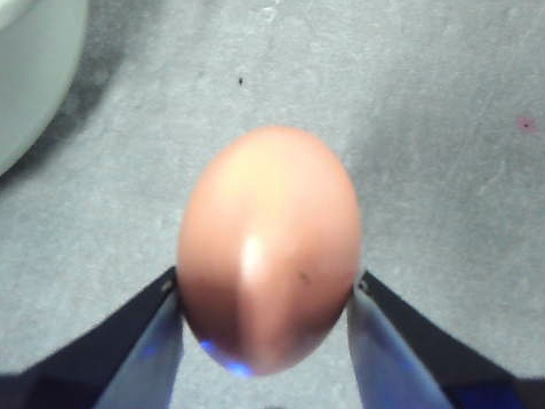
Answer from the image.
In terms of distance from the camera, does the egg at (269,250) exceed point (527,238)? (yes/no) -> no
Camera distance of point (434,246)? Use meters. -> Looks like 0.273 m.
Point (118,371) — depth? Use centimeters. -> About 8.3 cm.
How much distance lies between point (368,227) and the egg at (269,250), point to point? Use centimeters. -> ~18.2 cm
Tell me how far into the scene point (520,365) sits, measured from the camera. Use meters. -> About 0.259 m from the camera.
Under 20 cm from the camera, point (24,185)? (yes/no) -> no
